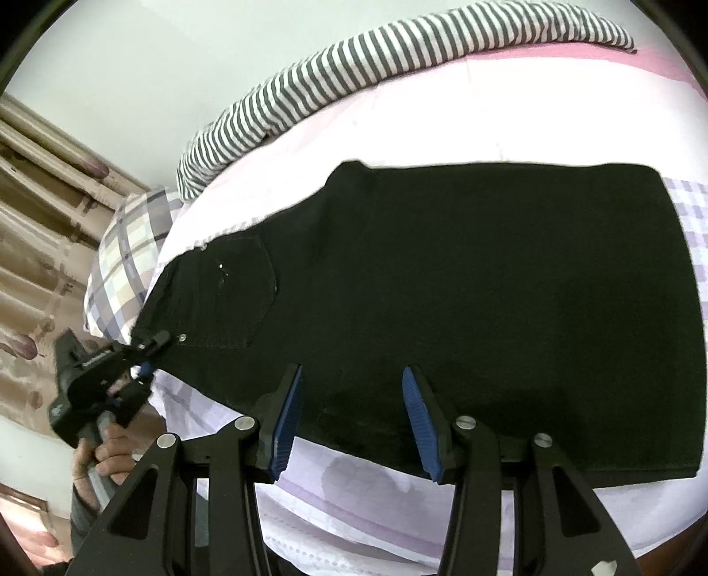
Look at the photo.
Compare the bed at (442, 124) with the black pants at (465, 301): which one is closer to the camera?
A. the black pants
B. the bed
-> A
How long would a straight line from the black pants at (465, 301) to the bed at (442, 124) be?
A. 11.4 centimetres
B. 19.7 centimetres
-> B
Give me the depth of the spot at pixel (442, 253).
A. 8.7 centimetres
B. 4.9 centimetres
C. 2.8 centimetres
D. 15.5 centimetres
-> D
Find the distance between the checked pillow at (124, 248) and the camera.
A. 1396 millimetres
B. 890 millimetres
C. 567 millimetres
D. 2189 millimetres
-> C
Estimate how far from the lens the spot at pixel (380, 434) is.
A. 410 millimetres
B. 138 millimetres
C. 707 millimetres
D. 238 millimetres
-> B
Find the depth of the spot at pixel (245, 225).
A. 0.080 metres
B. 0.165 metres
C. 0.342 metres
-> C
